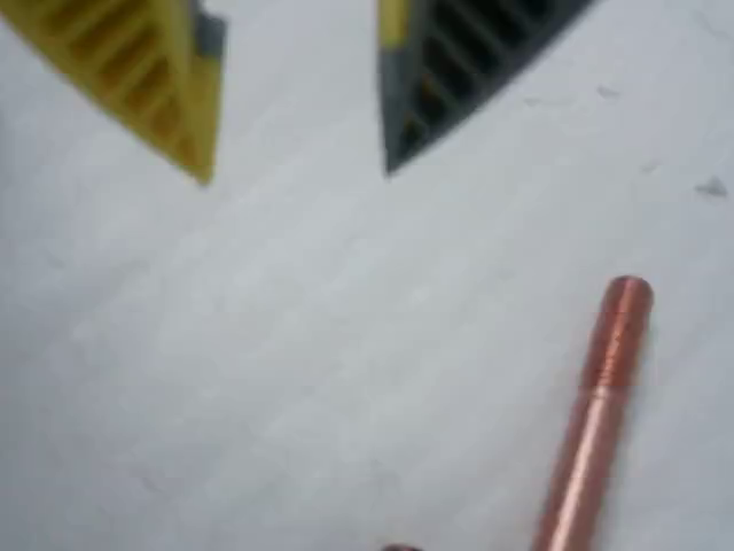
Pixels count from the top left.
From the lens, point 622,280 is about 20.4 centimetres away.
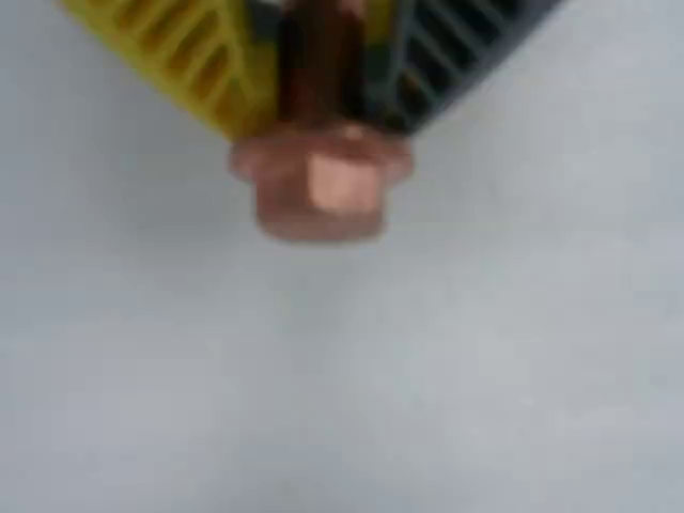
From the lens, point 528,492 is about 14.4 centimetres away.
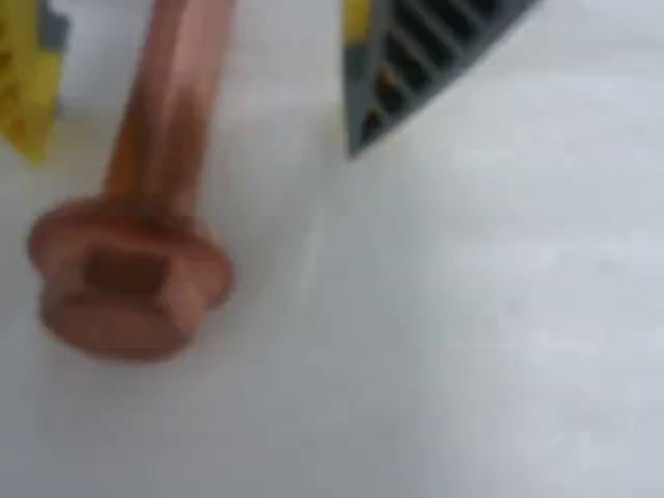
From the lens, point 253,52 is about 11.3 centimetres away.
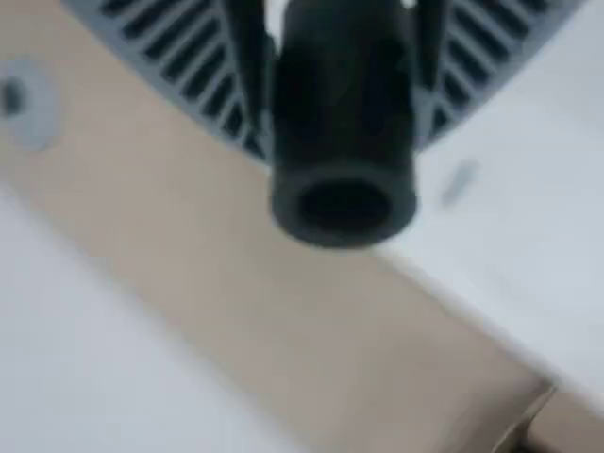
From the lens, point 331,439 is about 34.9 centimetres away.
